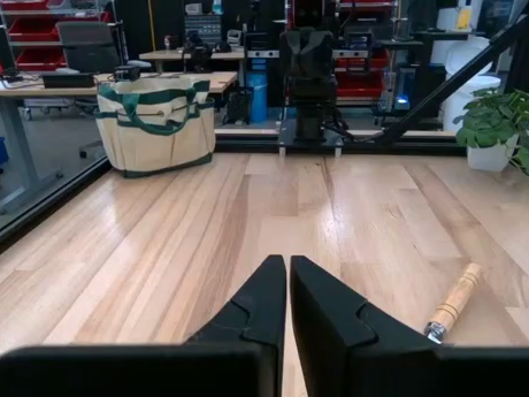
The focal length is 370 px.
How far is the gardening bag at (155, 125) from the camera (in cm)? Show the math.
Actual span ≈ 19.2 cm
Opposite edges: (100, 133), (212, 117)
Span in the image = √((212 - 100)² + (133 - 117)²) = 113 px
Distance from the camera = focal length × actual span / span in the image = 370 × 19.2 / 113 = 62.9 cm
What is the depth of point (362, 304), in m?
0.073
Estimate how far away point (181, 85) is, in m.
0.641
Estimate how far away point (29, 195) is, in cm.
266.0
